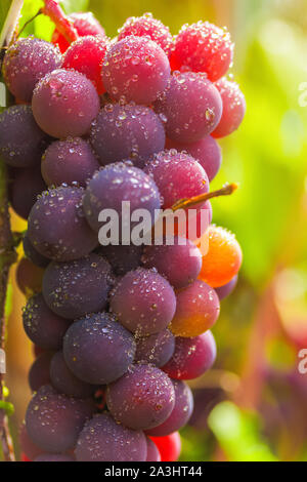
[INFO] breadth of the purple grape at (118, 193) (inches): 0.6
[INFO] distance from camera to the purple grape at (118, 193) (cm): 14.9
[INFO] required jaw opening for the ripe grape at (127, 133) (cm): 1.6
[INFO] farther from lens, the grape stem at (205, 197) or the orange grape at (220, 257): orange grape
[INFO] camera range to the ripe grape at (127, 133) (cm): 16.0
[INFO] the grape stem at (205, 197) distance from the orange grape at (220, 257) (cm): 3.0
